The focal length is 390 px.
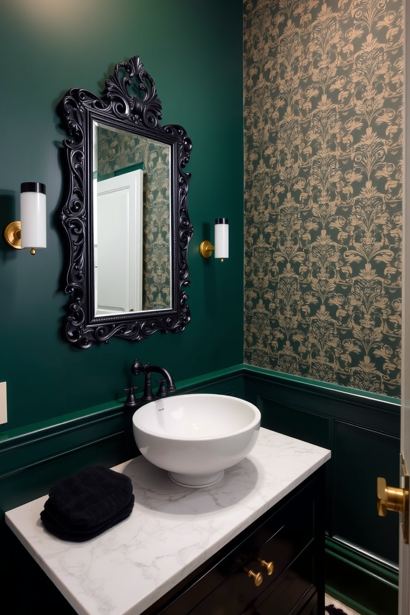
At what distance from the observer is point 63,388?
1371mm

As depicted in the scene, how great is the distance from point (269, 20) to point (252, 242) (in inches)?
43.6

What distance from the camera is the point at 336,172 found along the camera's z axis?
1735 mm

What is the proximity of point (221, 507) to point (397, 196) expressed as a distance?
4.30 ft

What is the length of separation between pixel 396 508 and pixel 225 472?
0.80 m

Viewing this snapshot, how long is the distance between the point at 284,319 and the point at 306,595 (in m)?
1.12

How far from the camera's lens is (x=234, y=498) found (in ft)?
3.91

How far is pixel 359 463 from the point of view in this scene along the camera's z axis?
173 cm

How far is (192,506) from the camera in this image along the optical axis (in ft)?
3.78

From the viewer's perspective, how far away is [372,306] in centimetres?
166

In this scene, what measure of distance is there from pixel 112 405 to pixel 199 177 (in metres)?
1.10

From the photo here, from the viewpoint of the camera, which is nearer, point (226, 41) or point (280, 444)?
point (280, 444)

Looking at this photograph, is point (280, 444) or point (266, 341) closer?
point (280, 444)

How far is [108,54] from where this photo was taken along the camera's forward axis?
56.6 inches

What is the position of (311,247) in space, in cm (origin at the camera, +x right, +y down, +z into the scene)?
(50, -28, 185)

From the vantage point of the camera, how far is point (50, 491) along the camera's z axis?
42.7 inches

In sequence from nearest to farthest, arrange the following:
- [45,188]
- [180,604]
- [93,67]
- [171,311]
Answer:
[180,604] → [45,188] → [93,67] → [171,311]

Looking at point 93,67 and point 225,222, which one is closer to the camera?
point 93,67

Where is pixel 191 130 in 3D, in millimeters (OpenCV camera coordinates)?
(-63, -821, 1797)

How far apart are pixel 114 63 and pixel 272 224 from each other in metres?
1.01

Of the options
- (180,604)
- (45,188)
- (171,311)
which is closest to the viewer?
(180,604)

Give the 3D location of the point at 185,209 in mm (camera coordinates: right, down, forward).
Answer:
(-87, -442, 1753)

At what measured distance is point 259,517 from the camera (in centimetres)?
118
